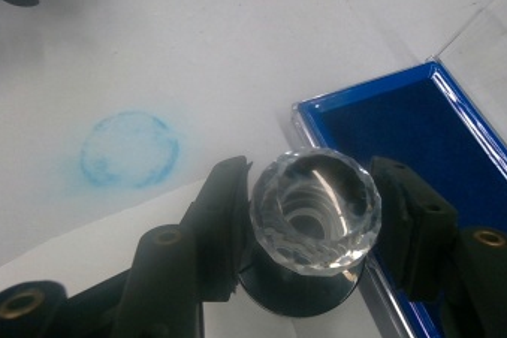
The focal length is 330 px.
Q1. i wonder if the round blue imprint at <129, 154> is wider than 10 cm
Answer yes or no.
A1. no

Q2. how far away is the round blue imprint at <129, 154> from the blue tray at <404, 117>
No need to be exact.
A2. Looks like 14 cm.

